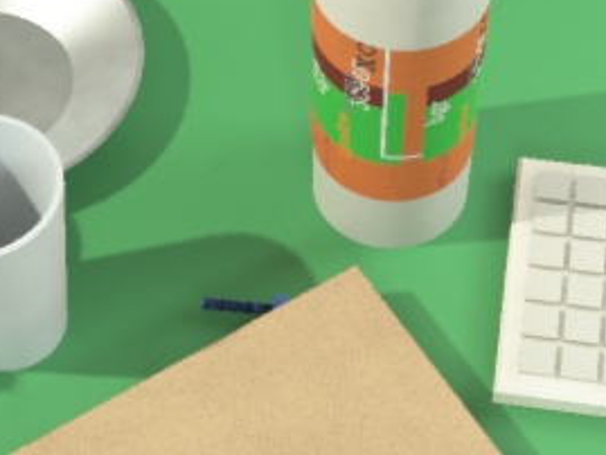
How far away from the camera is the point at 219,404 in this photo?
772 mm

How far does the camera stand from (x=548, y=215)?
837mm

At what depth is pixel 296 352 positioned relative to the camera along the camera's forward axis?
2.577 ft

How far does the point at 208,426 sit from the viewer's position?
30.16 inches

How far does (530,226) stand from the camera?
0.837m
